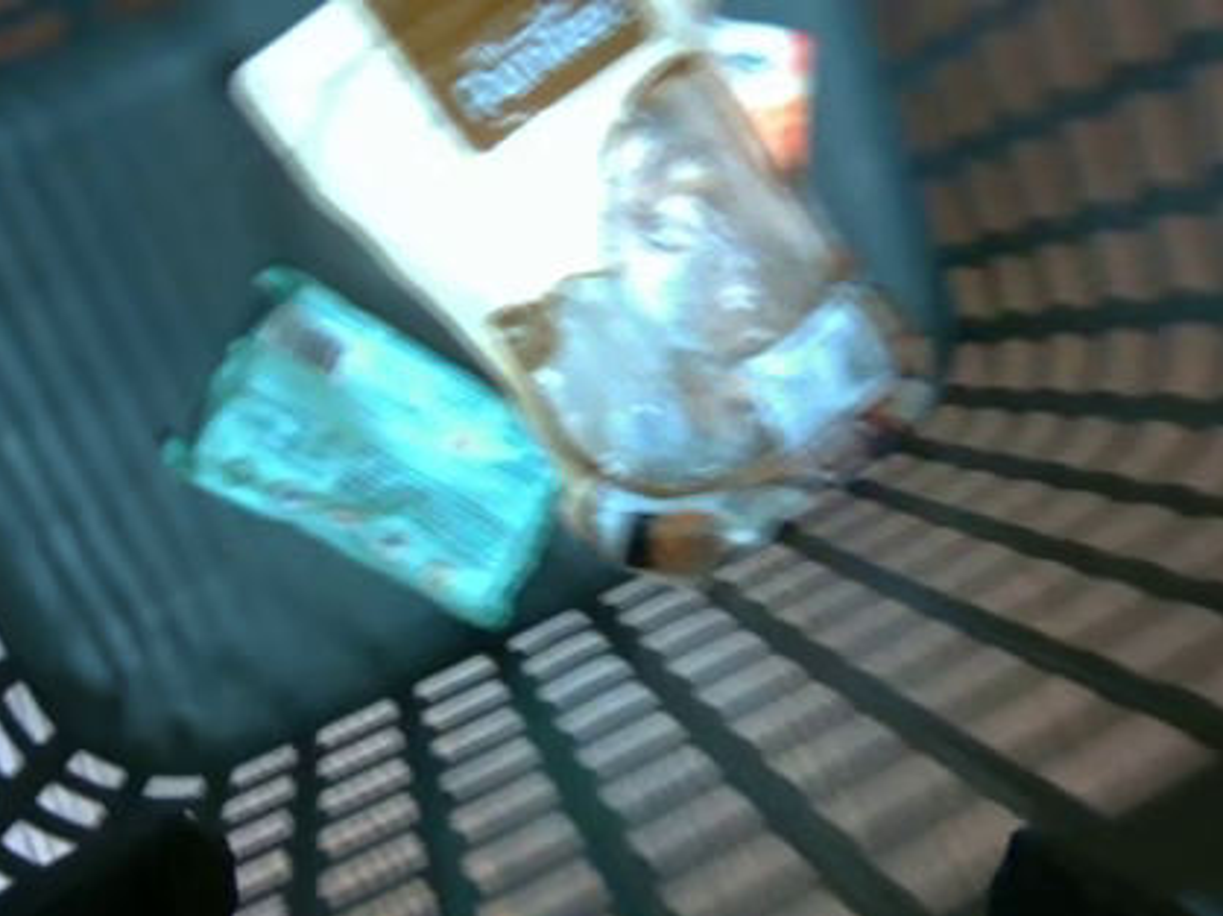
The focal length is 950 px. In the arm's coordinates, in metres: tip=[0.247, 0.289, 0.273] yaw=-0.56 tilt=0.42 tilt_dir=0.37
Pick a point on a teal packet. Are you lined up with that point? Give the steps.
Teal packet: at (364, 443)
Where the gripper would land: (418, 548)
Error right in the picture ≈ -0.017 m
Error up in the picture ≈ 0.034 m
Picture right, in the arm's axes = (cos(yaw), sin(yaw)) = (cos(-0.56), sin(-0.56)) = (0.847, -0.531)
Picture up, in the arm's axes = (-sin(yaw), cos(yaw)) = (0.531, 0.847)
Move = error right × picture right + error up × picture up = -0.017 × (0.847, -0.531) + 0.034 × (0.531, 0.847) = (0.004, 0.038) m
Goal = tip + move = (0.247, 0.289) + (0.004, 0.038) = (0.251, 0.327) m
Length of the move = √(0.004² + 0.038²) = 0.038 m
Lined up (within 0.02 m)? 0.038 ≥ 0.02, so no
